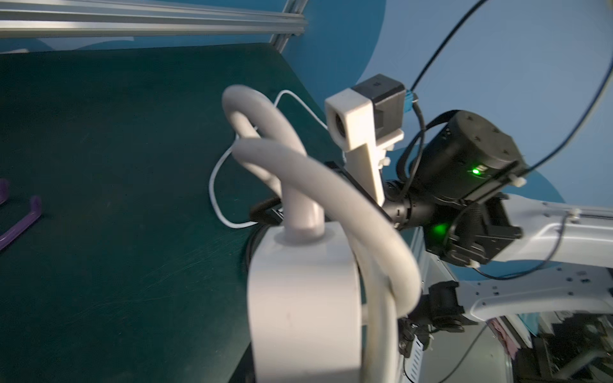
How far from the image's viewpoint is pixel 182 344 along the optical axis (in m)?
0.270

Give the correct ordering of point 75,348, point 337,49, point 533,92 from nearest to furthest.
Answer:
1. point 75,348
2. point 533,92
3. point 337,49

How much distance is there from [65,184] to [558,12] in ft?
2.662

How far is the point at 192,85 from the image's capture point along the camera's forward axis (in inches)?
16.16

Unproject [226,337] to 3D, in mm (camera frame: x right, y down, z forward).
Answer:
(-105, 168, 299)

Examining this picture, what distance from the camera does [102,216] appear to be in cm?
26.8

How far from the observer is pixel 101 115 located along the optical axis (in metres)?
0.306

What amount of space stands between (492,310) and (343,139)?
454mm

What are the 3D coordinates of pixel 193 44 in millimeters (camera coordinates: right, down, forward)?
(-225, -319, 446)

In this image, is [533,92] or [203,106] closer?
[203,106]

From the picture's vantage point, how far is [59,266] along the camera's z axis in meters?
0.233

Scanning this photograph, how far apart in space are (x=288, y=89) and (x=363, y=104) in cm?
50.4

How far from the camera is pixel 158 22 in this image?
1.123ft

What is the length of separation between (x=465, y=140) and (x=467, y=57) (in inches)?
17.87

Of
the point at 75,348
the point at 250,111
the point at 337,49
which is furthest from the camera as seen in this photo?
the point at 337,49

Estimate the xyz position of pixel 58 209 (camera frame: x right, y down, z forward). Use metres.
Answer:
(-0.281, 0.001, 0.247)

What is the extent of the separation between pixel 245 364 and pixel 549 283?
51.3 cm

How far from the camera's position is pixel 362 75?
0.591 metres

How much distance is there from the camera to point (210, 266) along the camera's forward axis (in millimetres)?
318

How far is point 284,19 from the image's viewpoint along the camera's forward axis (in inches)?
21.64

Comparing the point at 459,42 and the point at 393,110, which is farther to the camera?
the point at 459,42

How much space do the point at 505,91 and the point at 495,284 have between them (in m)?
0.388

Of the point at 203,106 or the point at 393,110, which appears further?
the point at 203,106
